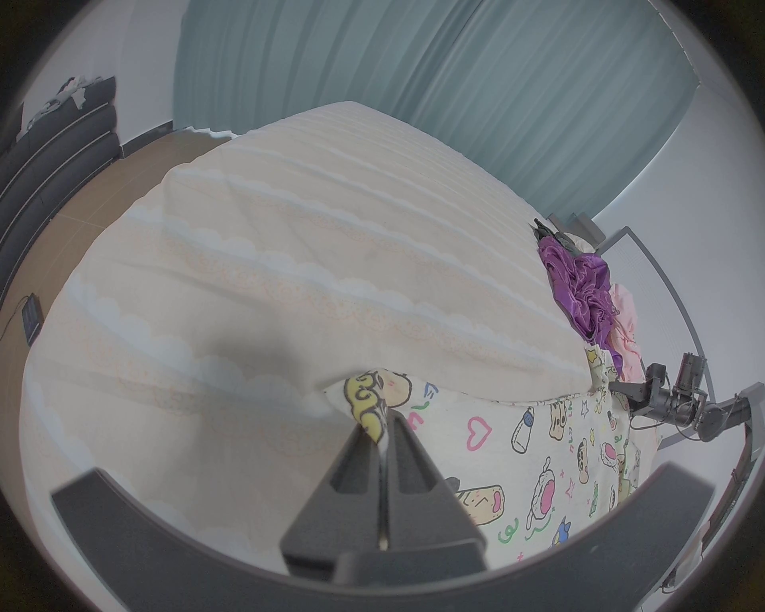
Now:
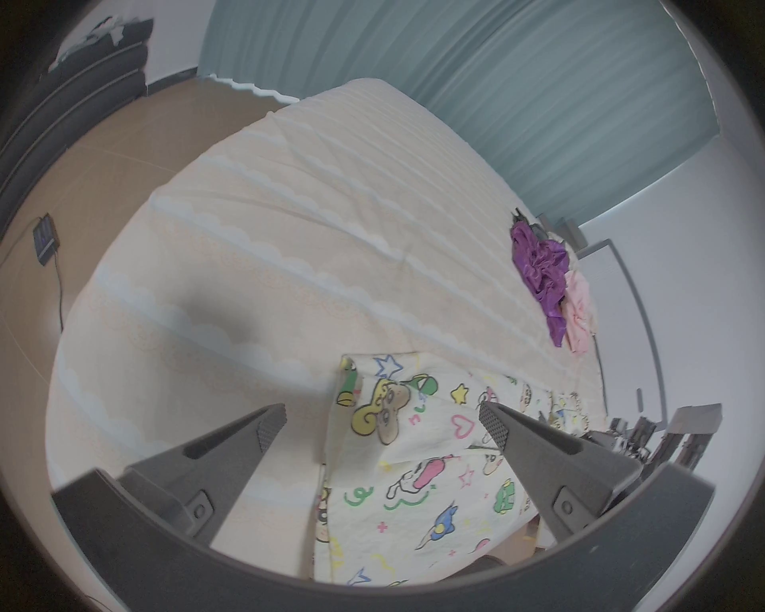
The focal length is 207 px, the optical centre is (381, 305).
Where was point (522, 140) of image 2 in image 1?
[518, 138]
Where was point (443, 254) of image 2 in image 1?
[469, 359]
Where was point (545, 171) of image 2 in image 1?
[548, 168]
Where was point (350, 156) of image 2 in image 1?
[280, 207]
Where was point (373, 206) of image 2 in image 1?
[317, 307]
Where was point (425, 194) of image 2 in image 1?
[424, 239]
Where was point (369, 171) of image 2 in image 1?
[315, 226]
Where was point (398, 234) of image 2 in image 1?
[374, 364]
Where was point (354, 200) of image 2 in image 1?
[272, 309]
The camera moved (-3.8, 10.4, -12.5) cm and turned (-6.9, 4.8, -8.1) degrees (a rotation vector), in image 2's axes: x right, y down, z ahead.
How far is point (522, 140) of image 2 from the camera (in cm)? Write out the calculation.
Match in image 1: (518, 138)
Lens distortion: too large to triangulate
Depth ≈ 95.6 cm
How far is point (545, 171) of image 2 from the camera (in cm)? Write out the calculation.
Match in image 1: (548, 168)
Lens distortion: too large to triangulate
Depth ≈ 109.6 cm
